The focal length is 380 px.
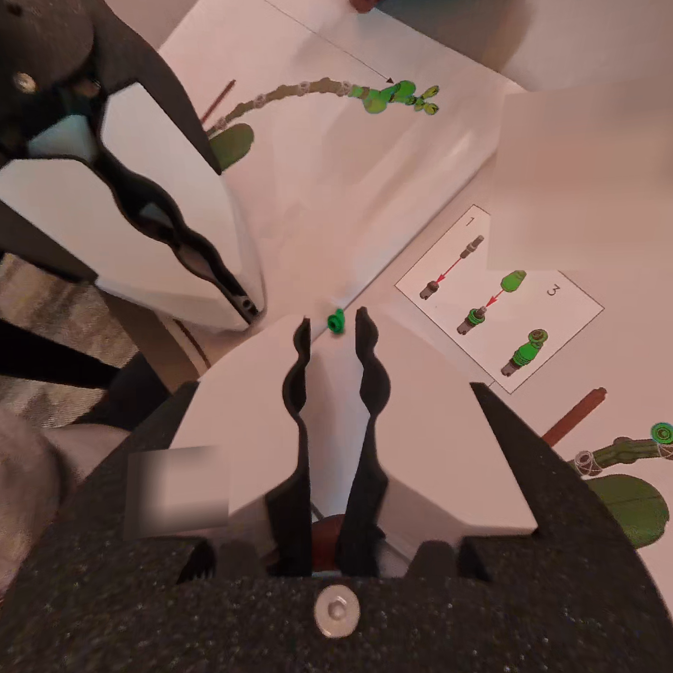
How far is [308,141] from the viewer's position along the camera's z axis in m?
0.181

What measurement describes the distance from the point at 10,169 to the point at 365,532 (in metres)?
0.170

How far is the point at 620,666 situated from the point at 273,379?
7.6 cm

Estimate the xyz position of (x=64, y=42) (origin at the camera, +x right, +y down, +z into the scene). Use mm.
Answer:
(-89, -97, 130)

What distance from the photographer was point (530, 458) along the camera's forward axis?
0.242ft

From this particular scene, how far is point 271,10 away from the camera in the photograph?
0.204m

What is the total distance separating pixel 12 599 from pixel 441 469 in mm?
69

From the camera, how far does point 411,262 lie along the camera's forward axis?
0.154 meters

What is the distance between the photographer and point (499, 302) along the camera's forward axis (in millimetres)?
139

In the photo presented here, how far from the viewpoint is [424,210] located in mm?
156

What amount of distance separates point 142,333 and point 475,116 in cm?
18.2

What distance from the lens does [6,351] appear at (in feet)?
1.181

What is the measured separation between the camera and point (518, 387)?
13.2 centimetres

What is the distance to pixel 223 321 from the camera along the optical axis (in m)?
0.156

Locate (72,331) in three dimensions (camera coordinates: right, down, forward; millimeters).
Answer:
(-831, -15, 1219)

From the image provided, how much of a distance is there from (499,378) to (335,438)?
66 mm

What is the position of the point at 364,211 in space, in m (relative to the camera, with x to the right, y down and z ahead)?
(0.012, -0.053, 0.165)
